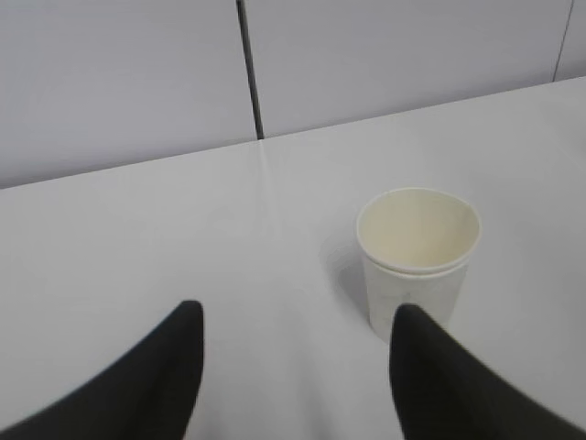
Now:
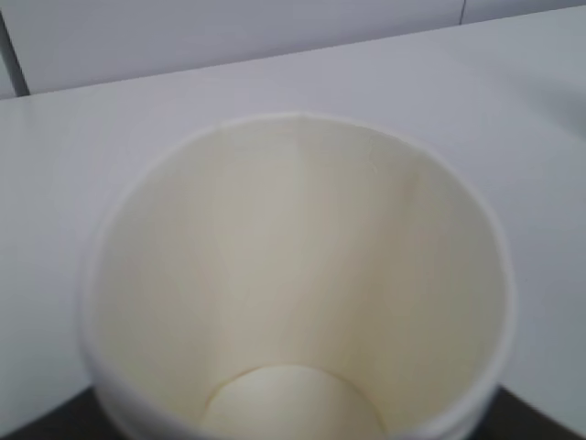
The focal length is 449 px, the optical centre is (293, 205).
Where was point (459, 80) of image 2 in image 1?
[537, 133]
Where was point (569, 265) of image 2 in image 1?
[568, 252]
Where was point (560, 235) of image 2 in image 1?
[570, 237]
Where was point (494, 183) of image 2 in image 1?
[540, 206]
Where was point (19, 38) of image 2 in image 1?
[263, 109]
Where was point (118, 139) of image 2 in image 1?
[320, 170]
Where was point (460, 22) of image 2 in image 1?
[553, 77]
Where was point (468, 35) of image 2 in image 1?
[555, 92]
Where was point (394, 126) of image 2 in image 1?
[484, 166]
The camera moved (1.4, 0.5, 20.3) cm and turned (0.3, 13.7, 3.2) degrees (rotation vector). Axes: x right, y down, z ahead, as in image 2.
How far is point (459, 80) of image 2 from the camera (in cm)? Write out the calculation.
In image 1: (537, 133)
Lens distortion: small
Without the rotation = (537, 133) rotated by (-0.3, -13.7, -3.2) degrees = (408, 132)
Parallax in y = 132 − 80 = 52 px
Pixels from centre = 132 − 205 = -73 px
Depth = (focal length × move down − pixels from centre × move ahead) / parallax = (449 × 0.5 − (-73) × 20.3) / 52 = (224.5 − (-1481.9)) / 52 = 1706.4 / 52 = 32.8 cm
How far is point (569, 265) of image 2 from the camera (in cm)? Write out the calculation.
In image 1: (568, 252)
Lens distortion: small
Without the rotation = (568, 252) rotated by (-0.3, -13.7, -3.2) degrees = (439, 238)
Parallax in x = 439 − 569 = -130 px
Pixels from centre = 439 − 293 = 146 px
Depth = (focal length × move right − pixels from centre × move ahead) / parallax = (449 × 1.4 − 146 × 20.3) / (-130) = (628.6 − 2963.8) / (-130) = -2335.2 / (-130) = 18.0 cm
